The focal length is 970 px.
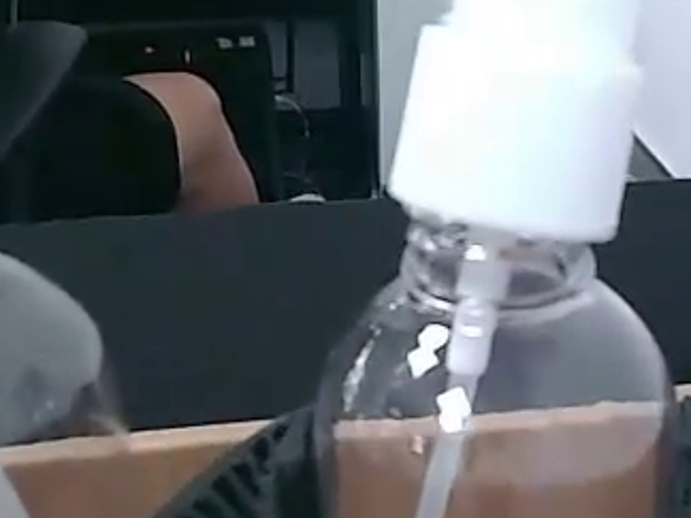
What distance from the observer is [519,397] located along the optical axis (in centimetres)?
10.8

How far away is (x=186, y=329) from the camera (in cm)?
30.3

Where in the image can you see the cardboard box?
[99,480]

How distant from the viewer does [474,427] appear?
0.353 ft

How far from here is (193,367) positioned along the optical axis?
0.290 meters

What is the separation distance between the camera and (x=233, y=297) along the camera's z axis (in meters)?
0.314

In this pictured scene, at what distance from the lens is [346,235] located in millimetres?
337

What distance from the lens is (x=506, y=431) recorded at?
107 millimetres

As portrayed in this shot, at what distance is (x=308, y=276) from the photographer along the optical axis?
0.321m
